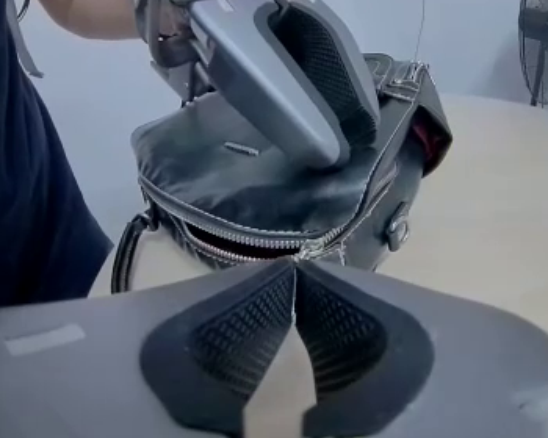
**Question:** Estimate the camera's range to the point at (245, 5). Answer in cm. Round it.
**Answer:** 8 cm

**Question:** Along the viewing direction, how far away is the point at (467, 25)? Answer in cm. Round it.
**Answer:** 76 cm

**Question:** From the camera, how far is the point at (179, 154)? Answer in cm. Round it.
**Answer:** 18 cm

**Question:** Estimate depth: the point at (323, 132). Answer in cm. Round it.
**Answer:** 10 cm

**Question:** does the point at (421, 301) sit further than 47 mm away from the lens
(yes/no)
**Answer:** yes

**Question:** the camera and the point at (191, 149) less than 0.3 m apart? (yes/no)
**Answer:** yes

